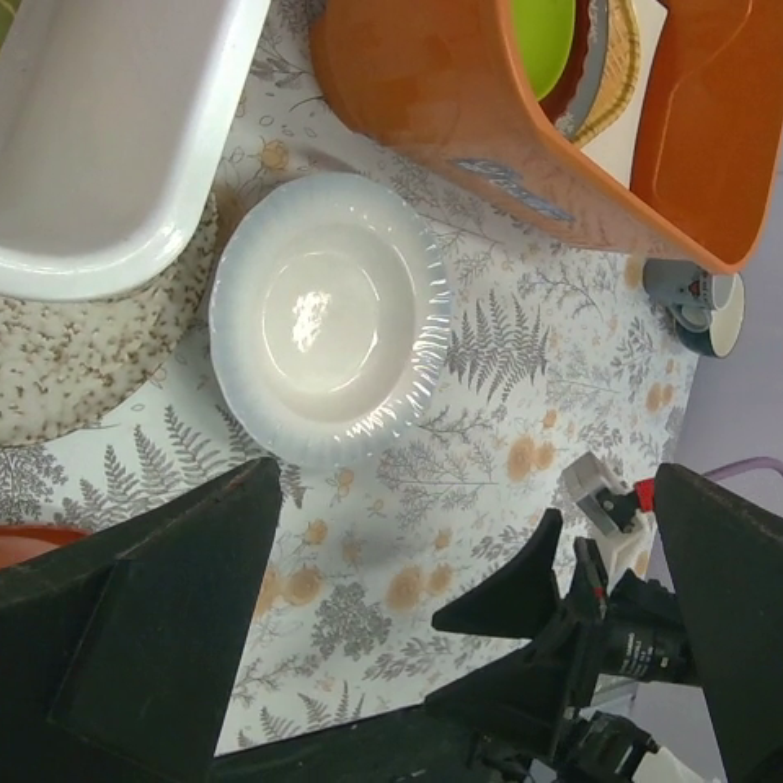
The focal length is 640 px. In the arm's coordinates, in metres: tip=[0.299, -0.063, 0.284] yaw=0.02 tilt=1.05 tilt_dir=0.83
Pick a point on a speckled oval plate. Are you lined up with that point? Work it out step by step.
Speckled oval plate: pixel (48, 366)
Spot straight below the gripper: (66, 367)
Gap right in the picture ≈ -0.008 m
Gap up in the picture ≈ 0.001 m
Picture right, in the arm's axes = (cos(yaw), sin(yaw)) = (cos(0.02), sin(0.02)) = (1.000, 0.020)
Picture up, in the arm's axes = (-sin(yaw), cos(yaw)) = (-0.020, 1.000)
Move = gap right · picture right + gap up · picture up = -0.008 · (1.000, 0.020) + 0.001 · (-0.020, 1.000) = (-0.008, 0.001) m
Target = tip + move = (0.299, -0.063) + (-0.008, 0.001) = (0.291, -0.062) m
Distance to move = √((-0.008)² + 0.001²) = 0.008 m
Lined up (within 0.02 m)? 0.008 < 0.02, so yes
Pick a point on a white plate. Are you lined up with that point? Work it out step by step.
White plate: pixel (330, 302)
Spot straight below the gripper: (66, 367)
Gap right in the picture ≈ 0.155 m
Gap up in the picture ≈ 0.026 m
Picture right, in the arm's axes = (cos(yaw), sin(yaw)) = (cos(0.02), sin(0.02)) = (1.000, 0.020)
Picture up, in the arm's axes = (-sin(yaw), cos(yaw)) = (-0.020, 1.000)
Move = gap right · picture right + gap up · picture up = 0.155 · (1.000, 0.020) + 0.026 · (-0.020, 1.000) = (0.154, 0.029) m
Target = tip + move = (0.299, -0.063) + (0.154, 0.029) = (0.453, -0.034) m
Distance to move = √(0.154² + 0.029²) = 0.157 m
Lined up (within 0.02 m)? 0.157 ≥ 0.02, so no
